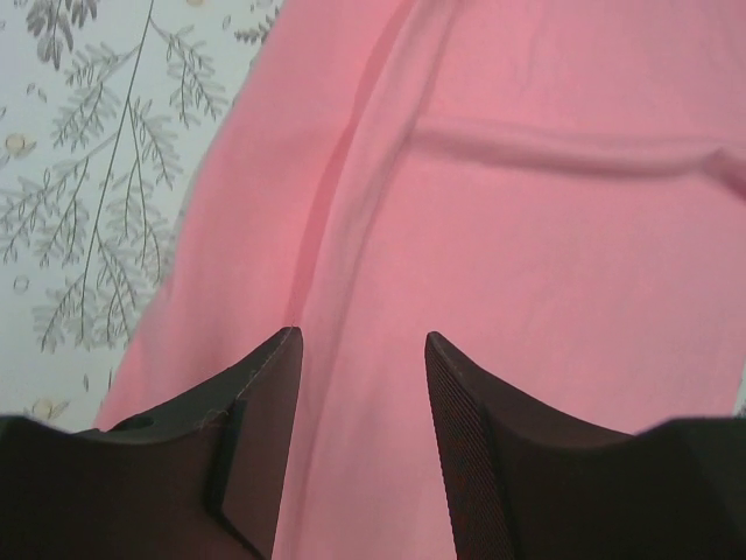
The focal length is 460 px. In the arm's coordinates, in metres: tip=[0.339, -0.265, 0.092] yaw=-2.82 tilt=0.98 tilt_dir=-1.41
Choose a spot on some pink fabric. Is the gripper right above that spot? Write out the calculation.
Pink fabric: at (511, 177)
Spot straight below the gripper: (325, 334)
Offset right in the image ≈ 0.101 m
Offset up in the image ≈ 0.084 m
Image right, in the arm's axes = (cos(yaw), sin(yaw)) = (cos(-2.82), sin(-2.82)) = (-0.949, -0.316)
Image up, in the arm's axes = (-sin(yaw), cos(yaw)) = (0.316, -0.949)
Move = offset right * image right + offset up * image up = 0.101 * (-0.949, -0.316) + 0.084 * (0.316, -0.949) = (-0.069, -0.112) m
Target = tip + move = (0.339, -0.265) + (-0.069, -0.112) = (0.270, -0.377) m
Distance to move = sqrt((-0.069)^2 + (-0.112)^2) = 0.132 m
Lined up (within 0.02 m)? 0.132 >= 0.02, so no
